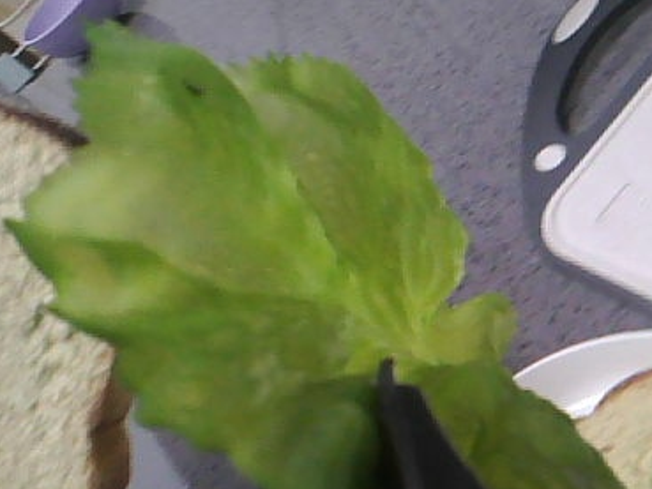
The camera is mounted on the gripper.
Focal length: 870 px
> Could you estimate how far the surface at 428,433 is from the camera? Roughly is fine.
99 millimetres
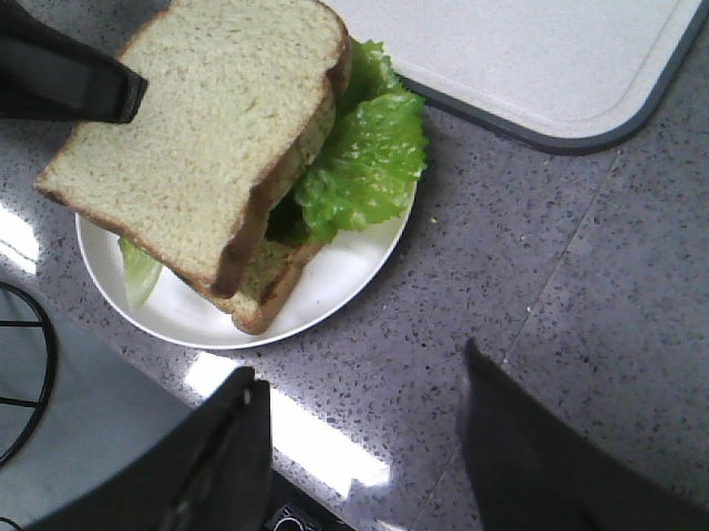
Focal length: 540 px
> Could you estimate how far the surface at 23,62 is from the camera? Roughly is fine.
222 millimetres
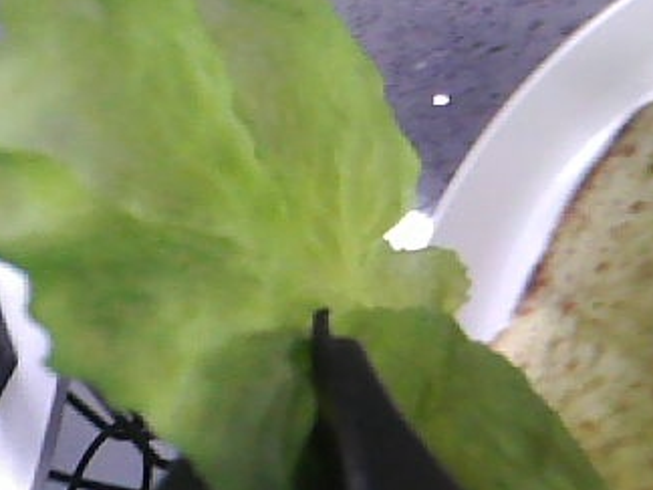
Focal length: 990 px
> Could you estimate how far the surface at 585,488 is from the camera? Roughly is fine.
134 millimetres
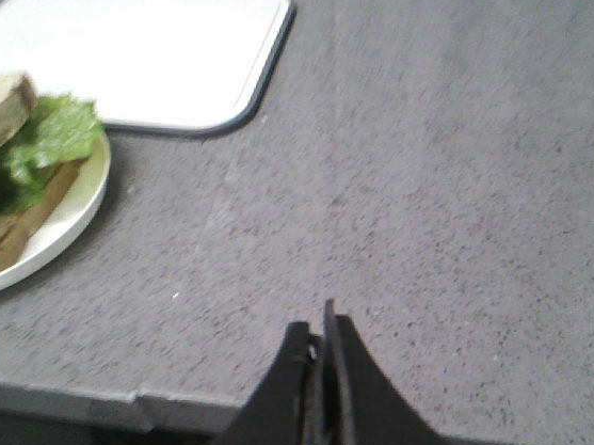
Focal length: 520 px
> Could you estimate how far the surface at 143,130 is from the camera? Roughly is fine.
414 millimetres
